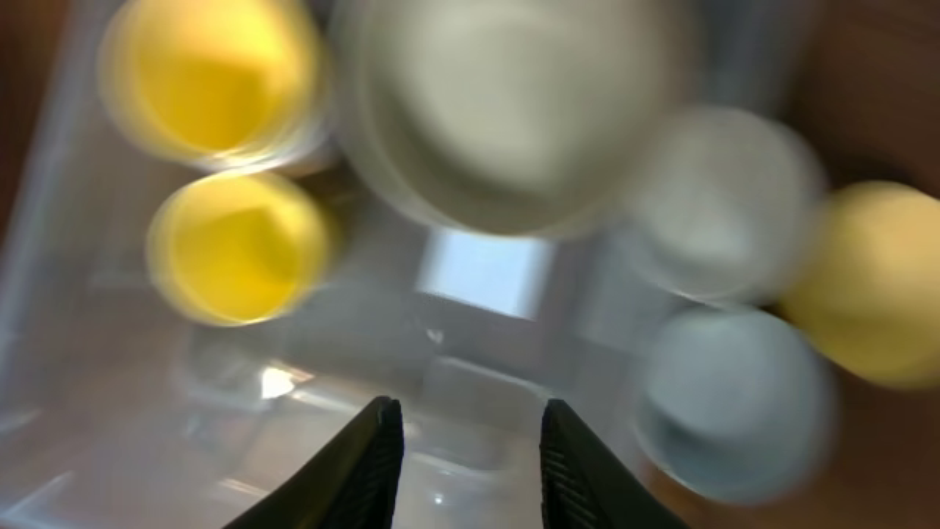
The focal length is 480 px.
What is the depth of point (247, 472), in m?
0.339
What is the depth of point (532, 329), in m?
0.339
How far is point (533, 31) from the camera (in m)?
0.285
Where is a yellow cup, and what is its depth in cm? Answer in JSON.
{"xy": [862, 300], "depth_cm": 34.2}
